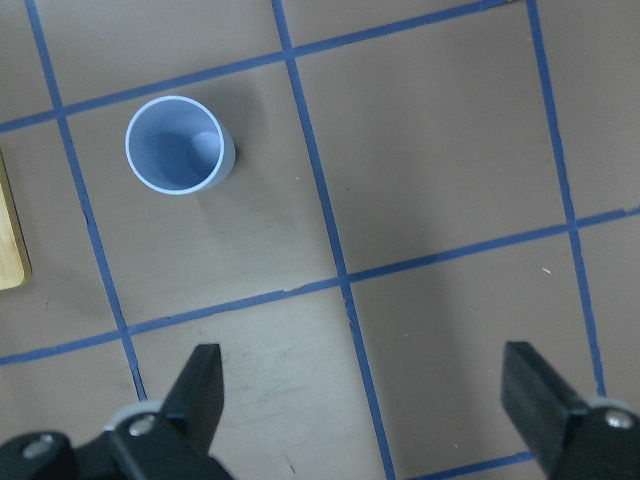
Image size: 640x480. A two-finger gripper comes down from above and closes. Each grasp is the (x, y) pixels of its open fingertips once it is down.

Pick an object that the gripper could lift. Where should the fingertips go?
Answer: [[186, 95], [197, 196]]

